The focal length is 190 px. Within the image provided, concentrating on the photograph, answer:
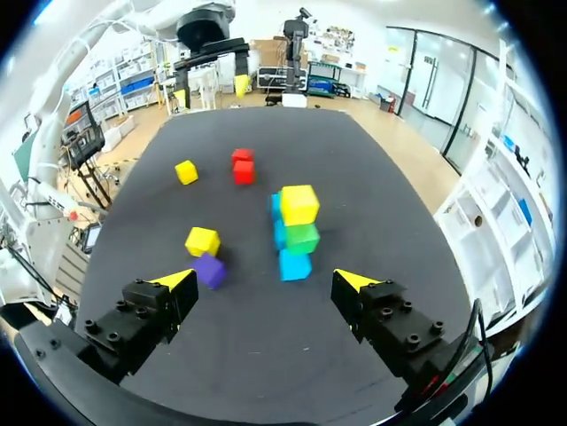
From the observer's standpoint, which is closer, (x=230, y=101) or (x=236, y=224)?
(x=236, y=224)

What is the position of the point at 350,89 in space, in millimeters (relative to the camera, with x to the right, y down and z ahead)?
(1923, -2869, 3617)

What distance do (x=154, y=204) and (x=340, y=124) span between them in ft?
1.86

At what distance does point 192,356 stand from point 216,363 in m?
0.03

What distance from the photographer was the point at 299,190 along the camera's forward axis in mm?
196

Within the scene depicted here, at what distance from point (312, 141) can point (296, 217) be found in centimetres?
31.8

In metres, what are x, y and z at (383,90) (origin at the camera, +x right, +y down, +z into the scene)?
(3.070, -3.210, 3.724)

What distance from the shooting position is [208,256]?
0.20 m

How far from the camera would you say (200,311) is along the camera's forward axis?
0.612ft

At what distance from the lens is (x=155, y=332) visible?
0.05m

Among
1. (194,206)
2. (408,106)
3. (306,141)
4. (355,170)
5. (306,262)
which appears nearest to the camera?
(306,262)

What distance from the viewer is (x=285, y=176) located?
1.151 ft

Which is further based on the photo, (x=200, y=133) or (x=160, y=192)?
(x=200, y=133)

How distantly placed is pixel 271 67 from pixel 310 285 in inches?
151.07

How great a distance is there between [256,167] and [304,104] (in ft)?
7.65

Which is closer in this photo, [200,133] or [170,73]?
[200,133]

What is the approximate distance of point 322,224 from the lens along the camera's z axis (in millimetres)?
279

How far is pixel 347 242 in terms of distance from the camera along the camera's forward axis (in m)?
0.26

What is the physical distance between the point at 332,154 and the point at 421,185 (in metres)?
1.99

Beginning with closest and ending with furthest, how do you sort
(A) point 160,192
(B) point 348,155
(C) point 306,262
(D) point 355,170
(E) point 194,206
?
(C) point 306,262 < (E) point 194,206 < (A) point 160,192 < (D) point 355,170 < (B) point 348,155

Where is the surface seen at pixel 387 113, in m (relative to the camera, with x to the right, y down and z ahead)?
(2.687, -2.169, 3.328)

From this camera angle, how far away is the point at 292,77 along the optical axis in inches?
81.59

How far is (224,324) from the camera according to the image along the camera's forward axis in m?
0.18
